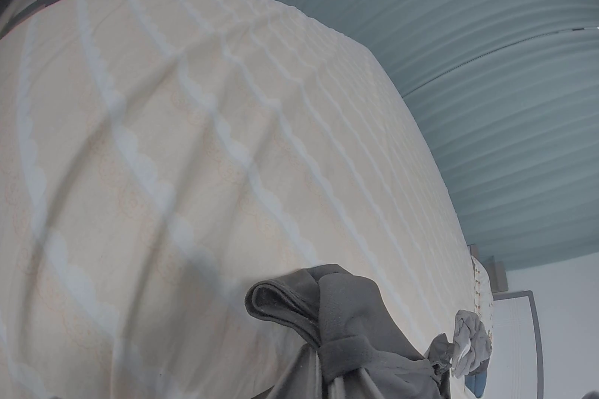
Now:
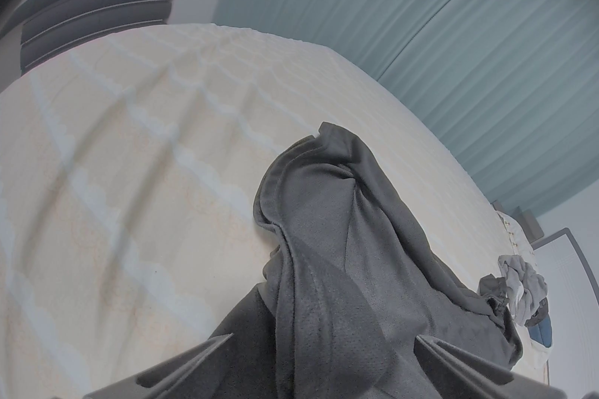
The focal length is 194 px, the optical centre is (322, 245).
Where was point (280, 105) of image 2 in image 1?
[300, 146]
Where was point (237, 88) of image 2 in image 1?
[256, 114]
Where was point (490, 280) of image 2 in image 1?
[441, 343]
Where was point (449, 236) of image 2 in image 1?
[419, 302]
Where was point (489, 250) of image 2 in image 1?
[450, 306]
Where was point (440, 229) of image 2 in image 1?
[413, 297]
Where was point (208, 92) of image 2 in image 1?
[219, 117]
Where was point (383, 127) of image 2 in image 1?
[395, 171]
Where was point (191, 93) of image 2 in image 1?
[198, 115]
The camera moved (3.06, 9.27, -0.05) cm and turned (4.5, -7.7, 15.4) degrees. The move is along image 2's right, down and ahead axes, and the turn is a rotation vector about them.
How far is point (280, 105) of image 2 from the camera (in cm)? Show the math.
Match in image 1: (300, 146)
Lens distortion: too large to triangulate
Depth ~ 21.4 cm
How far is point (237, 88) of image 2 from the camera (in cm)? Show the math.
Match in image 1: (256, 114)
Lens distortion: too large to triangulate
Depth ~ 18.5 cm
